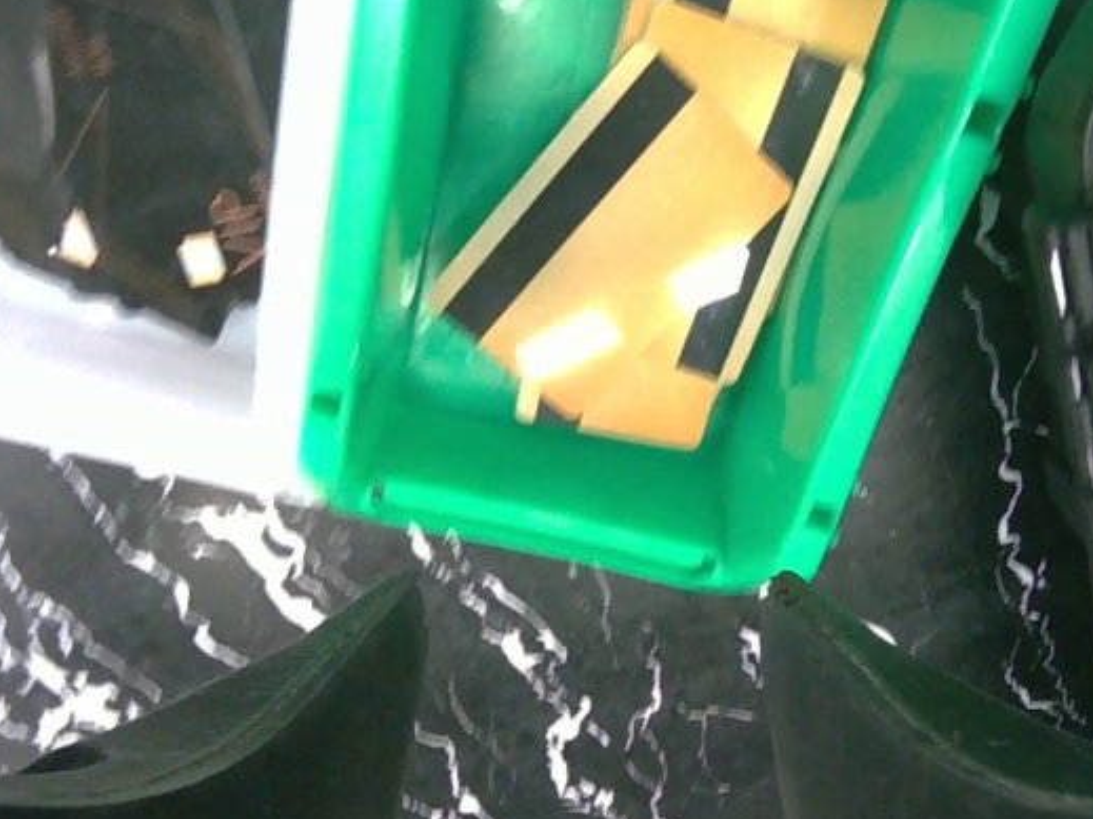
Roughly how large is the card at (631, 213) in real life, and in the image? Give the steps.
Physical span ~ 8.6 cm
Edges: (502, 362), (721, 111)
Apparent span = sqrt((721 - 502)**2 + (362 - 111)**2) = 333 px
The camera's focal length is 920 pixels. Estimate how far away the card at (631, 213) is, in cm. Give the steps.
Distance = focal length * physical span / apparent span = 920 * 8.6 / 333 = 23.8 cm
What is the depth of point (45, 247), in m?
0.24
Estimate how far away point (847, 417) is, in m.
0.20
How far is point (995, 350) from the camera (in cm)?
27.4
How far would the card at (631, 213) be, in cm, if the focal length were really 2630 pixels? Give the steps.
Distance = focal length * physical span / apparent span = 2630 * 8.6 / 333 = 67.9 cm
